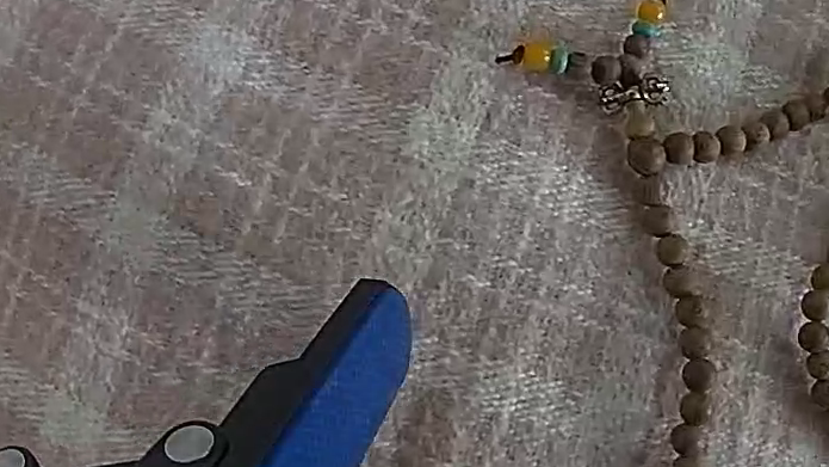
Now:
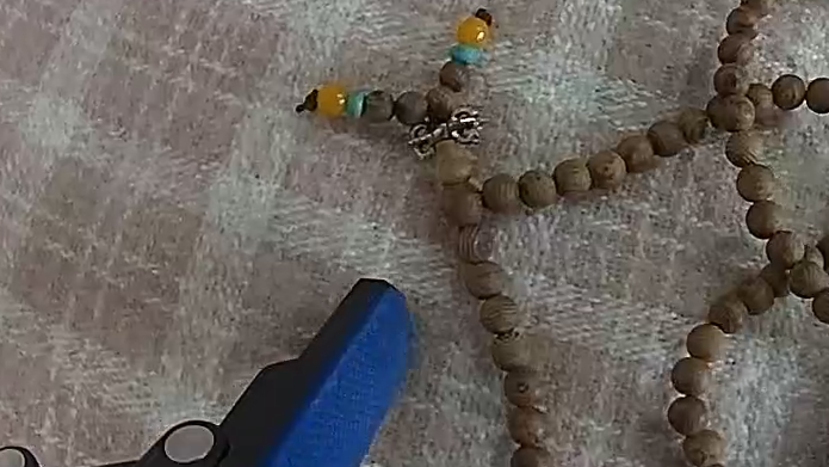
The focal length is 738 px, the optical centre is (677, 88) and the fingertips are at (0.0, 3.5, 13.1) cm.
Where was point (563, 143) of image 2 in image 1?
[717, 112]
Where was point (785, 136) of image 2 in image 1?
out of view
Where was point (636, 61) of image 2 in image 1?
[772, 51]
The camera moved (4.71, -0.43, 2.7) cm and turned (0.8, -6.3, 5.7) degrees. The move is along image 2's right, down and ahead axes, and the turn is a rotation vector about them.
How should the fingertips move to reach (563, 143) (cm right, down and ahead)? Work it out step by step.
Match in image 1: (717, 112)
Lens distortion: small
With the camera's turn undone = (717, 112) rotated by (-0.8, 6.3, -5.7) degrees = (802, 114)
Disparity in x = 802 - 563 = 239 px
Pixels from centre = 802 - 677 = 125 px
Depth = (focal length × move right - pixels from centre × move ahead) / disparity = (738 × 4.71 - 125 × 2.7) / 239 = (3475.98 - 337.5) / 239 = 3138.48 / 239 = 13.1 cm
Right of the camera = (x - centre x) × depth / focal length = (563 - 677) × 13.1 / 738 = -2.0 cm
Down from the camera = (y - centre y) × depth / focal length = (143 - 88) × 13.1 / 738 = 1.0 cm
Offset = (right, down, depth) - fingertips = (-2.0, 1.0, 13.1) - (0.0, 3.5, 13.1) = (-2.0, -2.5, 0.0) cm
Between the fingers? no
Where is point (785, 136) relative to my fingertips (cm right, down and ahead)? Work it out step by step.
Match in image 1: out of view, so can't triangulate
Estimated depth ≈ 14.1 cm
Right of the camera = (x - centre x) × depth / focal length = (785 - 677) × 14.1 / 738 = 2.1 cm
Down from the camera = (y - centre y) × depth / focal length = (136 - 88) × 14.1 / 738 = 0.9 cm
Offset = (right, down, depth) - fingertips = (2.1, 0.9, 14.1) - (0.0, 3.5, 13.1) = (2.1, -2.6, 1.0) cm
Between the fingers? no
